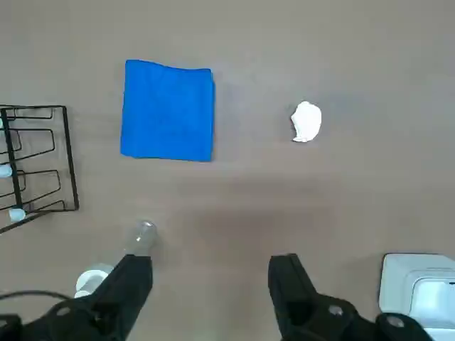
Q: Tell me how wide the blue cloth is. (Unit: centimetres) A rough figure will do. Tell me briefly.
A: That'd be about 18 cm.
